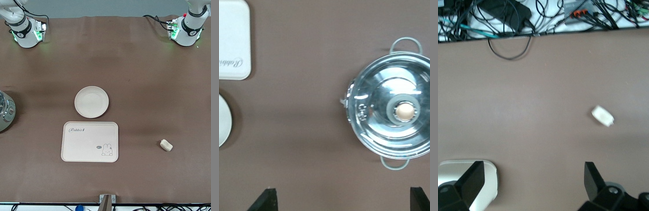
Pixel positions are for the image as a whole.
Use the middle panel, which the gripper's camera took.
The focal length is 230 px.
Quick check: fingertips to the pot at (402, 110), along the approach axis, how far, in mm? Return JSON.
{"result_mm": 295}
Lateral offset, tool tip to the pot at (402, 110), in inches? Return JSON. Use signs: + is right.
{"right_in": 4.0}
